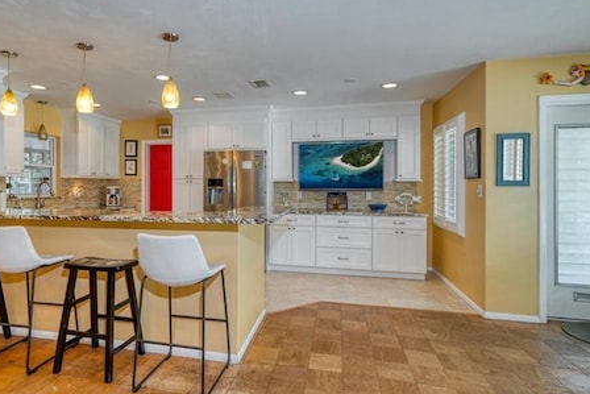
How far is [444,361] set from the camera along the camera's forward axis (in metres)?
2.82

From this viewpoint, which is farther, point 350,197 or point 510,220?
point 350,197

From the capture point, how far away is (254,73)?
3.60 m

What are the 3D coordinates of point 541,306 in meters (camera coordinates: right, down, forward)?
(2.17, 0.95, 3.61)

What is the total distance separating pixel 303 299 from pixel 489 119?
2.55 m

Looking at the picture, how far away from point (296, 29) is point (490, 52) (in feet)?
5.75

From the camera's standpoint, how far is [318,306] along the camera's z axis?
12.8 feet

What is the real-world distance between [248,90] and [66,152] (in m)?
3.18

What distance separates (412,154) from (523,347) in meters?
2.70

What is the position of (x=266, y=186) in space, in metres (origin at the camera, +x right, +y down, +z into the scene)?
(-0.43, -0.16, 5.23)

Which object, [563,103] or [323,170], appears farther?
[323,170]

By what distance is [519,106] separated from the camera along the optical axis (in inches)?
137

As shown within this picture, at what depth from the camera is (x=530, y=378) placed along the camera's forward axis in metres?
2.64

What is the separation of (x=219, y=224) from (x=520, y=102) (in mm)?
2904

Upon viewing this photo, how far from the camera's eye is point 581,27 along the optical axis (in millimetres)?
2782

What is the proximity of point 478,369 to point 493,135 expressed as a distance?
6.57ft

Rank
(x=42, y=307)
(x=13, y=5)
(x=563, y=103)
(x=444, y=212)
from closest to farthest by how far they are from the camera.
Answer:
(x=13, y=5), (x=42, y=307), (x=563, y=103), (x=444, y=212)

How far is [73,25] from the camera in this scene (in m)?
2.34

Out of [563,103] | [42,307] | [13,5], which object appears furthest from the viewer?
[563,103]

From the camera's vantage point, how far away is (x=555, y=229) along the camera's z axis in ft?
11.8

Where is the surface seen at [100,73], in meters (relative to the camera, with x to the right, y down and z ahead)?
(-1.97, -1.25, 3.42)

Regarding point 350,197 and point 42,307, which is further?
point 350,197

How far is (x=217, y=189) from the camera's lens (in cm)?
527
